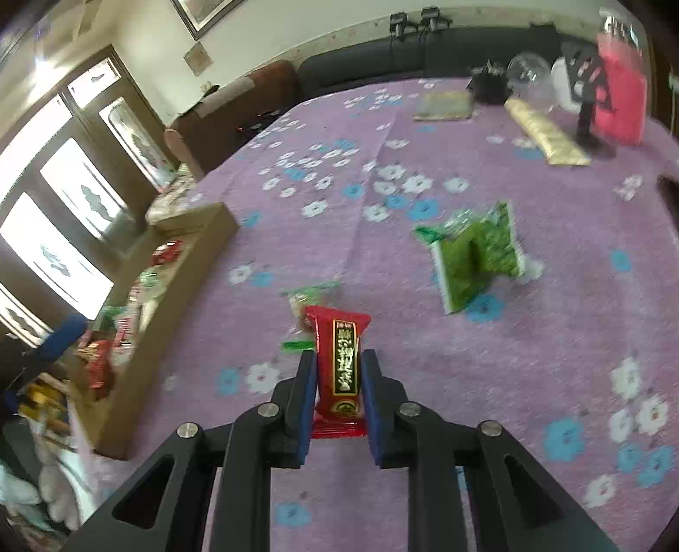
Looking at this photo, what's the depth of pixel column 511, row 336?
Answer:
11.9 cm
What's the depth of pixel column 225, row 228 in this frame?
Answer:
27.8 cm
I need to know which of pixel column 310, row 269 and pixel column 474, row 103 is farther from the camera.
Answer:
pixel column 474, row 103
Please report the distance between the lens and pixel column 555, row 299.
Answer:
11.8 cm
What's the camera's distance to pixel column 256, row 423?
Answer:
6.8 cm
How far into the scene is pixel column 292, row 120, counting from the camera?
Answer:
52.1 cm
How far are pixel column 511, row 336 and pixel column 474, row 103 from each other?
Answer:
36.1 cm
